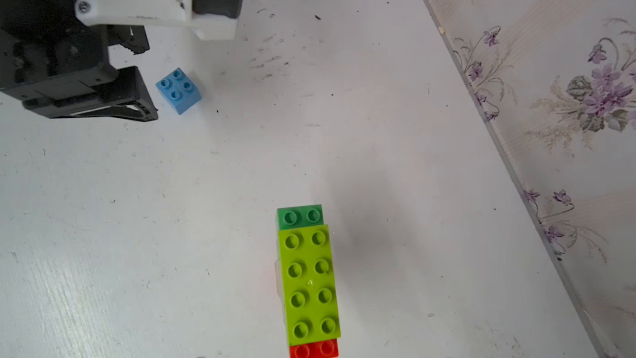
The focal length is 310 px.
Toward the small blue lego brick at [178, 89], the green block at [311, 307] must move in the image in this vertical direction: up.
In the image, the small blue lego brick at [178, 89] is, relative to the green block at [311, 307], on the left.
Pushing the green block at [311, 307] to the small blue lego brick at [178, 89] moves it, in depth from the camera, farther
